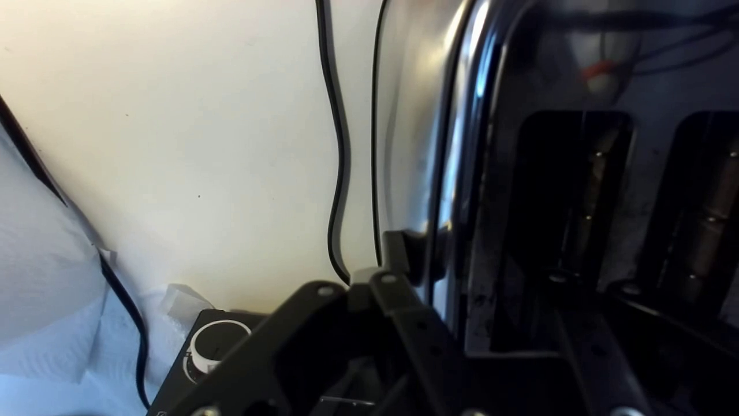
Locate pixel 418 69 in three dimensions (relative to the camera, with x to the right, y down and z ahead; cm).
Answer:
(1.7, -5.1, 15.2)

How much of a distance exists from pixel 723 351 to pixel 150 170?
36.1 centimetres

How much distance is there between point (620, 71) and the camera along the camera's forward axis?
0.13m

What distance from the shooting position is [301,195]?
1.131ft

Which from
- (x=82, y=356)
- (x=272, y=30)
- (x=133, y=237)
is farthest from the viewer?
(x=82, y=356)

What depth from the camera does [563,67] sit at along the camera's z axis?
0.423 ft

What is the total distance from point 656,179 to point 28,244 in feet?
1.31

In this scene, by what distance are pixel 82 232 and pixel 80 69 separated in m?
0.14

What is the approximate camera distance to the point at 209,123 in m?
0.32

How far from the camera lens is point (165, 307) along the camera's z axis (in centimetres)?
38.2

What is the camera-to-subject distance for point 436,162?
138 millimetres

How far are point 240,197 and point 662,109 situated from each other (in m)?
0.29

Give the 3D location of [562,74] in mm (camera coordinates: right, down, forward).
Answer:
(58, -42, 129)

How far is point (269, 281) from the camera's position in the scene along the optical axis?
1.247ft

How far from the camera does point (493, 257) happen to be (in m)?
0.14

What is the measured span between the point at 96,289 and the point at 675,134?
43.6 cm

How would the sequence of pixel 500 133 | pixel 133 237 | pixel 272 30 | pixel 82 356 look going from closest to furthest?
1. pixel 500 133
2. pixel 272 30
3. pixel 133 237
4. pixel 82 356

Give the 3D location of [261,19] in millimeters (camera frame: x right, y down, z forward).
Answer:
(-76, -132, 293)

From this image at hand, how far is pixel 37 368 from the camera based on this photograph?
1.319 feet

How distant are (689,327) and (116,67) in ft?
1.18

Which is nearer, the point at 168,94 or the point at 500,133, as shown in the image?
the point at 500,133

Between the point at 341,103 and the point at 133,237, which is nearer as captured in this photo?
the point at 341,103
